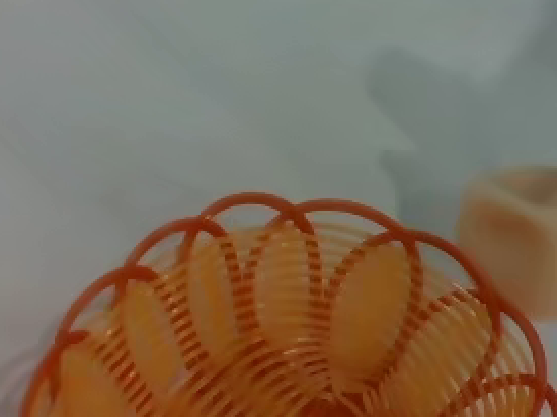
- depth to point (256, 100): 48 cm.
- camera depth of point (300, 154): 47 cm.
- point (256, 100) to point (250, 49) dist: 3 cm.
